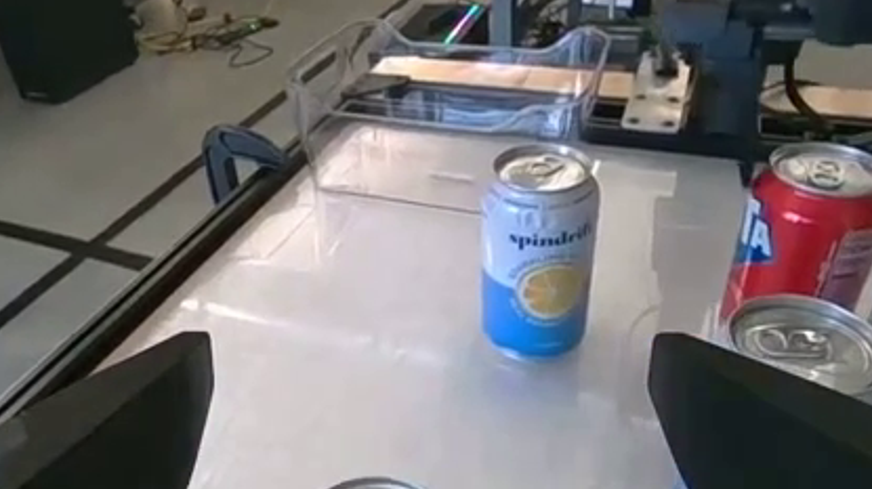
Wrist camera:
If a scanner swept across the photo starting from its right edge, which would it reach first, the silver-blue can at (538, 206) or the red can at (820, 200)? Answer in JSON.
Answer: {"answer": "the red can"}
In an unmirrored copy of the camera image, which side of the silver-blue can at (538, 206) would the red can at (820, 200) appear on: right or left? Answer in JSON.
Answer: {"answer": "right"}
